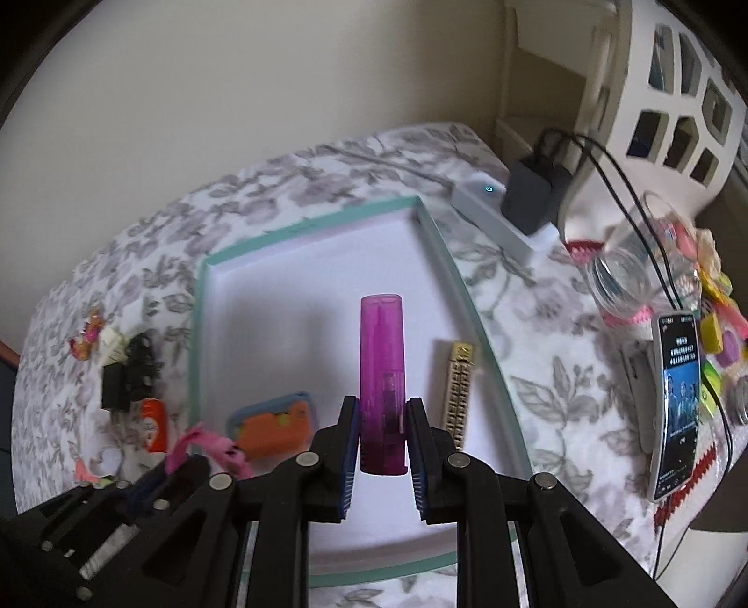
Query: Length of the purple tube at 381,355?
Result: That's around 79 millimeters.
Query: Find the distance between the gold patterned bar at 458,388 and the camera.
Result: Maybe 181 millimeters.
Query: Determine the physical width of the purple tube at 381,355.
Result: 19 millimeters, roughly.
Query: Could you estimate how far the power strip at 491,220 is from the camera?
Result: I'd estimate 247 millimeters.
Query: Between the purple tube at 381,355 and the orange-and-blue block at 271,423, what's closest to the camera?
Result: Should be the purple tube.
